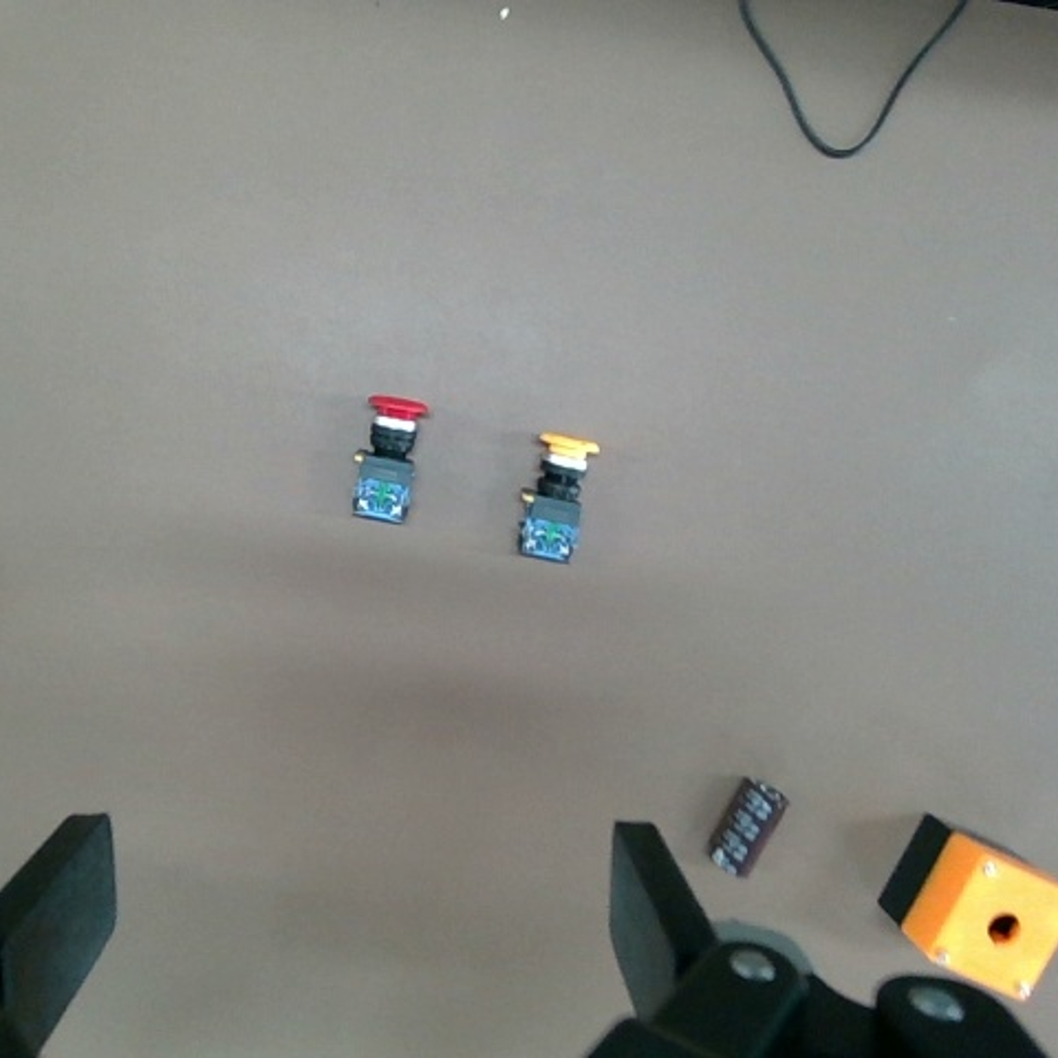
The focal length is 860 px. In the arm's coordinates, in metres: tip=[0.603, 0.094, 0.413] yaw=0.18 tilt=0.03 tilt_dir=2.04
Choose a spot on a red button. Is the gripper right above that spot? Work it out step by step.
Red button: at (391, 455)
Going straight down, the gripper lands at: (410, 568)
Offset right in the picture: about -0.012 m
Offset up in the picture: about 0.076 m
Picture right, in the arm's axes = (cos(yaw), sin(yaw)) = (cos(0.18), sin(0.18)) = (0.984, 0.179)
Picture up, in the arm's axes = (-sin(yaw), cos(yaw)) = (-0.179, 0.984)
Move = offset right * picture right + offset up * picture up = -0.012 * (0.984, 0.179) + 0.076 * (-0.179, 0.984) = (-0.025, 0.073) m
Target = tip + move = (0.603, 0.094) + (-0.025, 0.073) = (0.578, 0.167) m
Distance to move = sqrt((-0.025)^2 + 0.073^2) = 0.077 m
Lined up (within 0.02 m)? 0.077 >= 0.02, so no
